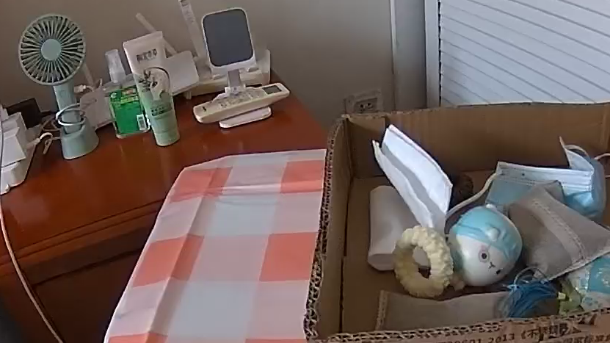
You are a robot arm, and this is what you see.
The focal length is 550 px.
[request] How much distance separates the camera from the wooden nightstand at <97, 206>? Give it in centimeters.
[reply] Close to 61.8 cm.
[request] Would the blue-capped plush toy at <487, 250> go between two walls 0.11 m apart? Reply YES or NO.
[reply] YES.
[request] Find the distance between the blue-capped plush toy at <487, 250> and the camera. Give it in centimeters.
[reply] About 32.7 cm.
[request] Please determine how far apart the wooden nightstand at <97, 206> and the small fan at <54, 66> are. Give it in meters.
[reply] Around 0.239 m, point to point.
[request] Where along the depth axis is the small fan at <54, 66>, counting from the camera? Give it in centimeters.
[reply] Maybe 65.9 cm.
